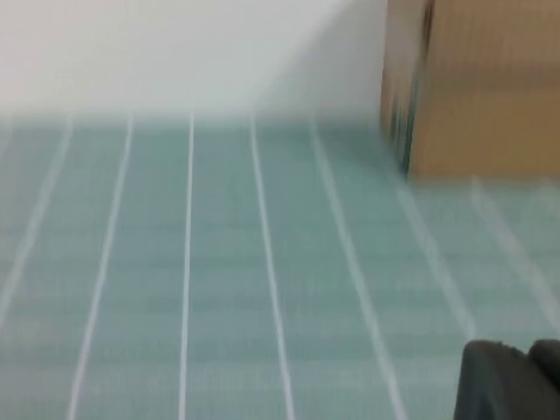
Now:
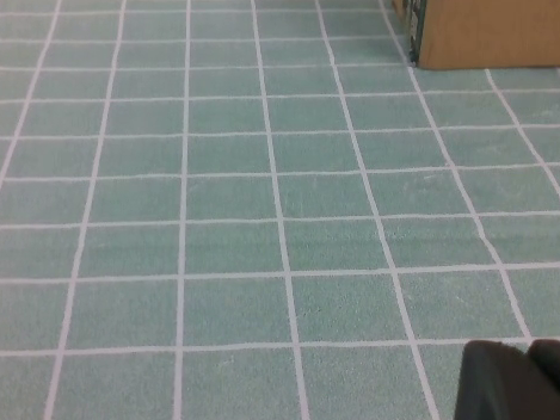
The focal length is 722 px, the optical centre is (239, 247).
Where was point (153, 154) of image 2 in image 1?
[156, 256]
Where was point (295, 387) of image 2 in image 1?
out of view
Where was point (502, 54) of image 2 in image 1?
[486, 164]
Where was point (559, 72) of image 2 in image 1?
[542, 181]
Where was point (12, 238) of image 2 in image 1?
[17, 335]
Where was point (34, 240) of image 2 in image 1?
[38, 337]
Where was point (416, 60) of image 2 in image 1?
[406, 169]
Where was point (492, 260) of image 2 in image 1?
hidden
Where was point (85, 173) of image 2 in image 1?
[90, 274]
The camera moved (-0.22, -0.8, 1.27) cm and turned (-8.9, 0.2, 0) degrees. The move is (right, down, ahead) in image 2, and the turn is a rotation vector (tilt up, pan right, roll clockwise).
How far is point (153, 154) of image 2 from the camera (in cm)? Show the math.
Match in image 1: (156, 256)
Lens distortion: small
Without the rotation = (156, 256) rotated by (8.9, -0.2, 0) degrees = (153, 143)
Parallax in y = 143 − 154 = -11 px
Pixels from centre = 143 − 247 = -104 px
Depth = (focal length × move down − pixels from centre × move ahead) ÷ parallax = (722 × (-0.8) − (-104) × 1.27) ÷ (-11) = (-577.6 − (-132.08)) ÷ (-11) = -445.52 ÷ (-11) = 40.5 cm
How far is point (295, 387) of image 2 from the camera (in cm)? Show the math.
Match in image 1: out of view, so can't triangulate
Depth by eye ≈ 28.5 cm
